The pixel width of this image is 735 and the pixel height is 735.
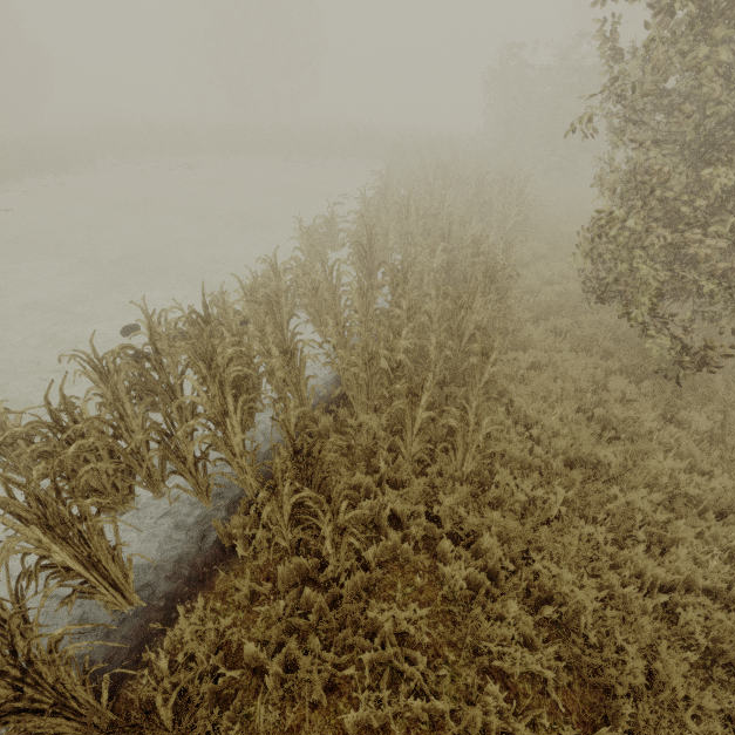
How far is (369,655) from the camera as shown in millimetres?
3402

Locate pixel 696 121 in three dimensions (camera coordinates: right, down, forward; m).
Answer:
(5.06, -3.79, 5.77)

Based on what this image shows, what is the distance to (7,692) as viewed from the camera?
94.0 inches

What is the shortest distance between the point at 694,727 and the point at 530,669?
1.14 m

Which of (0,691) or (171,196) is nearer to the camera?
(0,691)

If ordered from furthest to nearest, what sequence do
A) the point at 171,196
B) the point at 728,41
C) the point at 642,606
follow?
the point at 171,196, the point at 728,41, the point at 642,606

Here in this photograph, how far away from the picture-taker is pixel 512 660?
10.6 ft

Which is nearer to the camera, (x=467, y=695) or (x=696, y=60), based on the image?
(x=467, y=695)

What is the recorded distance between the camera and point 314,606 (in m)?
3.61

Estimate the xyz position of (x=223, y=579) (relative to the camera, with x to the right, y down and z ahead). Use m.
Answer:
(-1.57, 2.31, 4.09)

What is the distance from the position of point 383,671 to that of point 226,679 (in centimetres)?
140

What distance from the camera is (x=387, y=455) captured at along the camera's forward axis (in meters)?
5.16

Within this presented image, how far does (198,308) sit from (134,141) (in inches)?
921

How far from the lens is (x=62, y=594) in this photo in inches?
161

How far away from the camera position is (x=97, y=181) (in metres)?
21.0

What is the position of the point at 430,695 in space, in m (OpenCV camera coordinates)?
(0.53, 2.76, 3.18)

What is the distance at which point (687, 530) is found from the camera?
4.19m

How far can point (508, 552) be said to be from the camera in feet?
13.2

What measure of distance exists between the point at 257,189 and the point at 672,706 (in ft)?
74.2

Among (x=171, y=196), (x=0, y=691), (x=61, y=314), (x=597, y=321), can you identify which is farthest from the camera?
(x=171, y=196)

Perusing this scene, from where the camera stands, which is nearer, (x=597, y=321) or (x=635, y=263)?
(x=635, y=263)

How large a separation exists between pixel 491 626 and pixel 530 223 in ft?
39.4

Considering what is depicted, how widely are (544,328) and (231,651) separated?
724 centimetres
